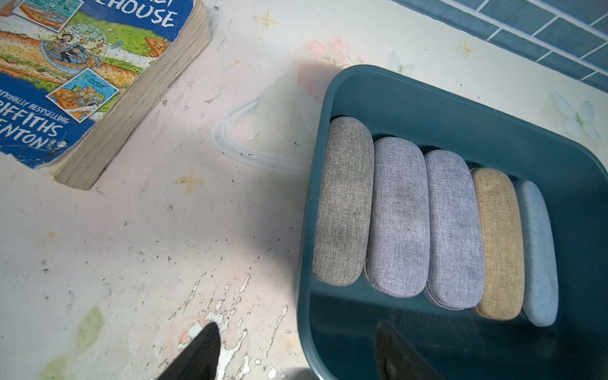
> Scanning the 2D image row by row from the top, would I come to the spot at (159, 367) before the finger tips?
no
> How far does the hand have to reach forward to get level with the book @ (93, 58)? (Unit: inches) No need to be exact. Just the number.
6
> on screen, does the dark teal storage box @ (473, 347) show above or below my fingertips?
below
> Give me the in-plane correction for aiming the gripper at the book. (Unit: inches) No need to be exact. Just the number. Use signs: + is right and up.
-7, 4
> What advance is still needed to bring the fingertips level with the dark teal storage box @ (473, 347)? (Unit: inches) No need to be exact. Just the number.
3
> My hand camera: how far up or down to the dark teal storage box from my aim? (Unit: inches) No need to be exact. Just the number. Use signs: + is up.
-6
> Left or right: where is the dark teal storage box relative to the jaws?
right
